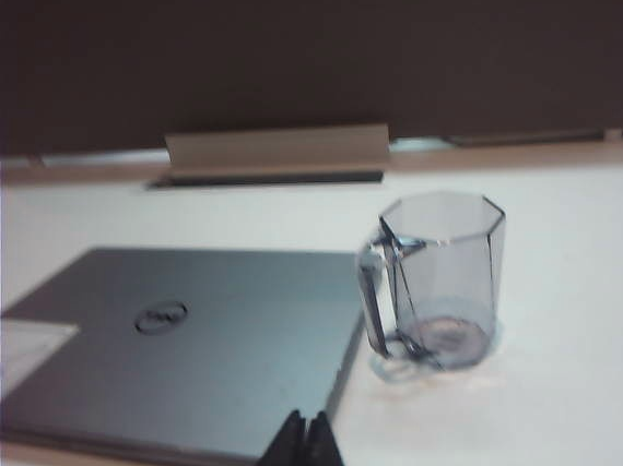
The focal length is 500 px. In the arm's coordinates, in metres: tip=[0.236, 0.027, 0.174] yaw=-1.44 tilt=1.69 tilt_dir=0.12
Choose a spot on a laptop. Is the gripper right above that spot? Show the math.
Laptop: pixel (196, 343)
Where the gripper would land: below the picture
Offset right in the picture ~ -0.126 m
Offset up in the picture ~ 0.228 m
Picture right, in the arm's axes = (cos(yaw), sin(yaw)) = (cos(-1.44), sin(-1.44)) = (0.130, -0.991)
Picture up, in the arm's axes = (-sin(yaw), cos(yaw)) = (0.991, 0.130)
Move = offset right * picture right + offset up * picture up = -0.126 * (0.130, -0.991) + 0.228 * (0.991, 0.130) = (0.210, 0.155) m
Target = tip + move = (0.236, 0.027) + (0.210, 0.155) = (0.446, 0.182) m
Distance to move = sqrt(0.210**2 + 0.155**2) = 0.261 m
Lined up (within 0.02 m)? 0.261 >= 0.02, so no
